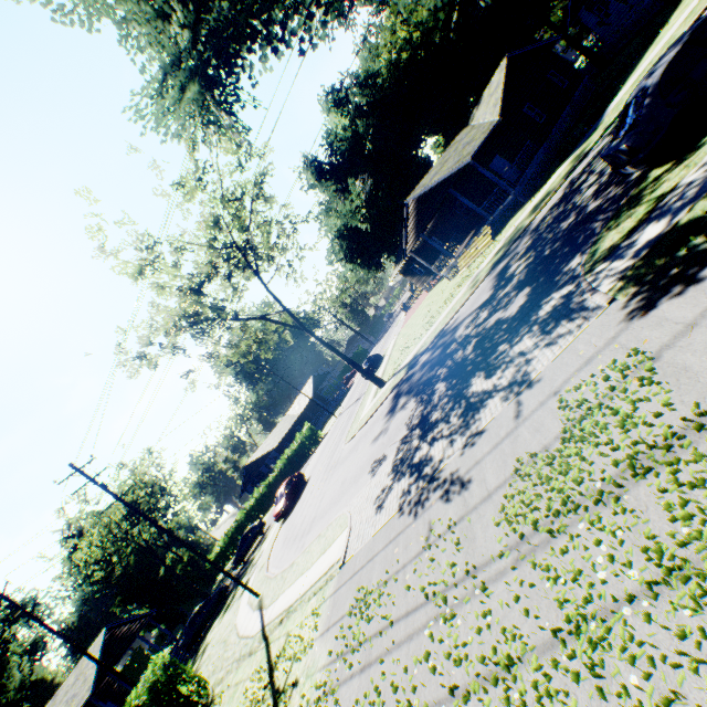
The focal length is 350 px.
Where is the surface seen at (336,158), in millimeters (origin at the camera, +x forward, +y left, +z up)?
(43094, 2087, 23769)

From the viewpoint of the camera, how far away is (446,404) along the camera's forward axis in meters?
11.4

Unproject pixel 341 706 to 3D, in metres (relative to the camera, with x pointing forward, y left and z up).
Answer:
(6.41, 0.21, -6.40)

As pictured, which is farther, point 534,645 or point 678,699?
point 534,645

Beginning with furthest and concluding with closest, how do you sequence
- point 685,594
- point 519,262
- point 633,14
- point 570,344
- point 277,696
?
point 633,14 → point 519,262 → point 277,696 → point 570,344 → point 685,594

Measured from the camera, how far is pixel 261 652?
12547 millimetres

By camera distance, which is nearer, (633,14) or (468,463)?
(468,463)

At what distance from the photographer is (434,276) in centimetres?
3941

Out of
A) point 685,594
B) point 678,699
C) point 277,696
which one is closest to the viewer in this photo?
point 678,699

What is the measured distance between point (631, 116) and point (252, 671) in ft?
64.8

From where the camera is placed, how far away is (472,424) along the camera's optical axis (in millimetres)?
8914

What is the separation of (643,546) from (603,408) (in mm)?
2202

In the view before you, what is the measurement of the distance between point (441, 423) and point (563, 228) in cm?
818

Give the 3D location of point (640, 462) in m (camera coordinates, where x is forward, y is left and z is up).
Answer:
(4.23, -3.43, -1.30)

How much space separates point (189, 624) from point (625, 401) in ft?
115

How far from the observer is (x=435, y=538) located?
282 inches

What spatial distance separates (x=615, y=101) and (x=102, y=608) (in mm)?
104703

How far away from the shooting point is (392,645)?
6.21 meters

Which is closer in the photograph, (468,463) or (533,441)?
(533,441)

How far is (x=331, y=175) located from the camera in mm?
41250

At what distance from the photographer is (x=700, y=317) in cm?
478

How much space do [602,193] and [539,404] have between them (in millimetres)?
8489

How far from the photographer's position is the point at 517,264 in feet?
48.4
